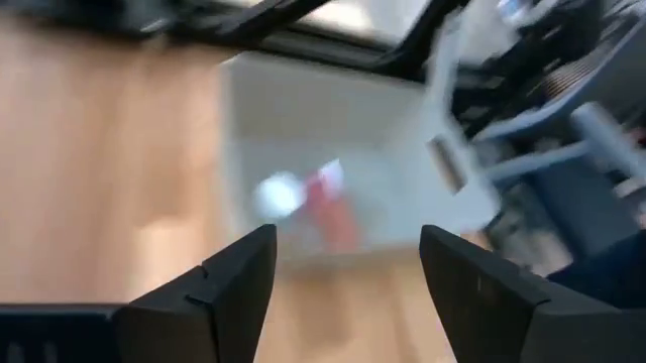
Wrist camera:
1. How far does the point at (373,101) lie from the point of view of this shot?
Seen from the camera, the point at (373,101) lies at a depth of 27.8cm.
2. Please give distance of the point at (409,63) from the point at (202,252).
As the crow flies, the point at (409,63) to the point at (202,252) is 34.9cm.
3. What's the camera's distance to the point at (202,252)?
The point at (202,252) appears at a camera distance of 21.4cm.
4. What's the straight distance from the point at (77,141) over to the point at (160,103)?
Going straight from the point at (77,141) to the point at (160,103) covers 6.9cm.
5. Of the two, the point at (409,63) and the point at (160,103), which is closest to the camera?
In this photo, of the point at (409,63) and the point at (160,103), the one closer to the camera is the point at (160,103).
